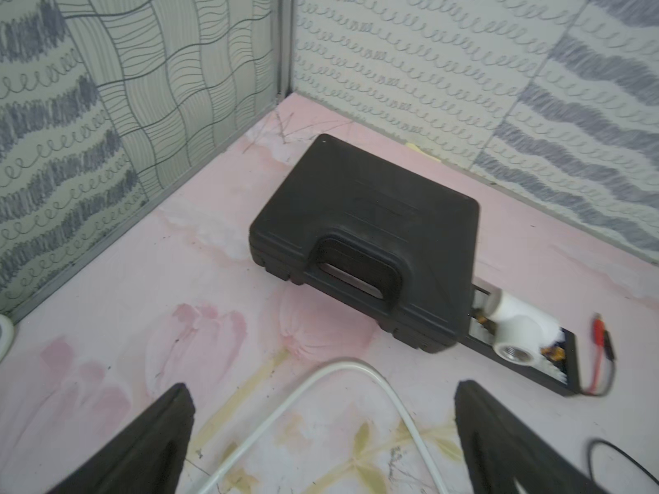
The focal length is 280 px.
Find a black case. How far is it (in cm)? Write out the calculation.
Location: (366, 223)
Edge pixels: (278, 188), (474, 289)
Size in pixels = √((474 - 278)² + (289 - 188)²) = 220 px
Real size ≈ 22.6 cm
Distance from the camera = focal length × real size / size in pixels = 280 × 22.6 / 220 = 28.8 cm
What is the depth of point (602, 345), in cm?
33.1
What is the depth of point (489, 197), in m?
0.452
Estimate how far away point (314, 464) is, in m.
0.235
